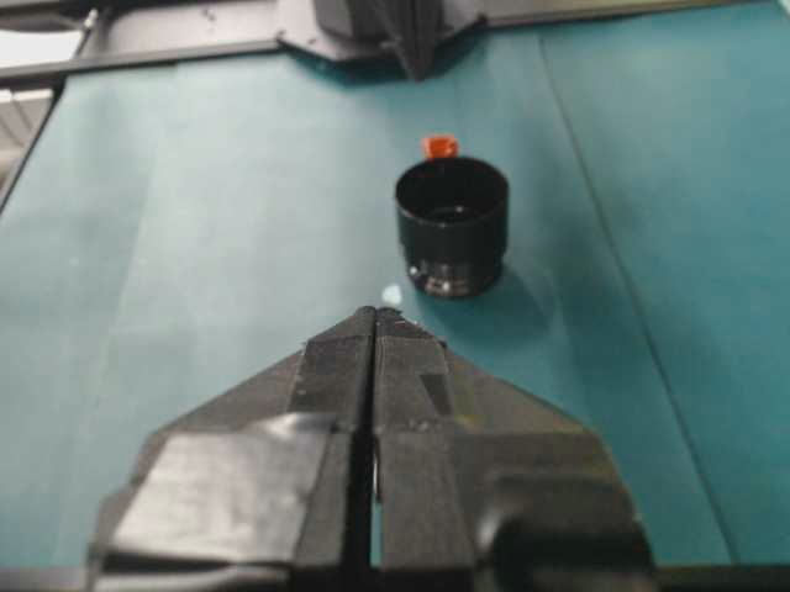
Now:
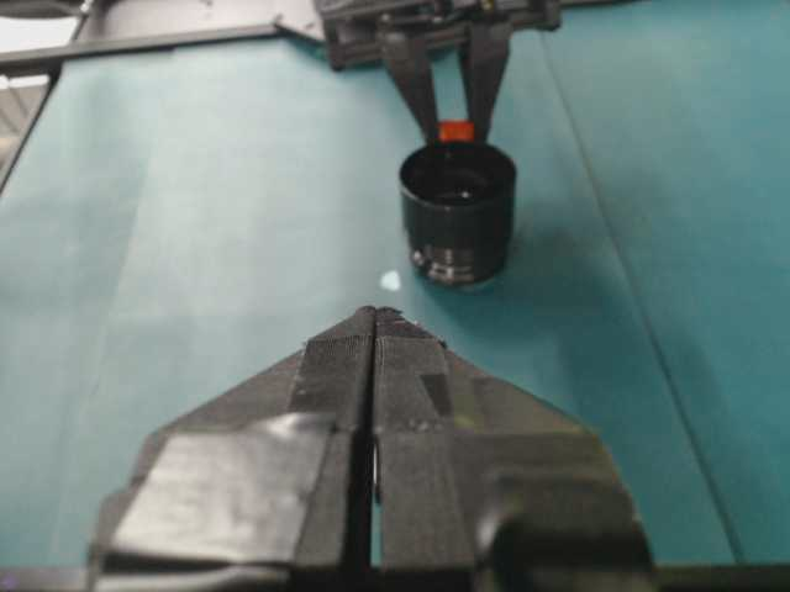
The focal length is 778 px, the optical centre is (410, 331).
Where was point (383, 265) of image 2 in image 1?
[382, 280]
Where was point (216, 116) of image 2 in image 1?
[218, 130]
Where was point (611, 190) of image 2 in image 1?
[609, 202]
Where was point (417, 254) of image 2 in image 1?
[413, 269]
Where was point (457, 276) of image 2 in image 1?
[453, 290]
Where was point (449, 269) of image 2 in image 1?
[446, 283]
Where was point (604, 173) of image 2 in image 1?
[601, 185]
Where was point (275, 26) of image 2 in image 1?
[278, 41]
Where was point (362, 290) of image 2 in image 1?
[362, 301]
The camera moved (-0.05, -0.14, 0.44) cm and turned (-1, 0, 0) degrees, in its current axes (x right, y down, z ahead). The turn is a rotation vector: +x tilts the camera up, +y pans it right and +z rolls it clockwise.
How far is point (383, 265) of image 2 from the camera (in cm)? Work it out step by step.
In image 1: (382, 280)
Lens distortion: small
Corrected for the turn = (382, 280) rotated by (1, 0, 0) degrees = (382, 266)
Shift in x = 382 - 383 = -1 px, too small to triangulate
Depth ~ 52.5 cm
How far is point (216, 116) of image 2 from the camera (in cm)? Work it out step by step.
In image 1: (218, 130)
Lens distortion: small
Corrected for the turn = (218, 130) rotated by (1, 0, 0) degrees = (217, 115)
Shift in x = 217 - 216 = 1 px, too small to triangulate
Depth ~ 68.7 cm
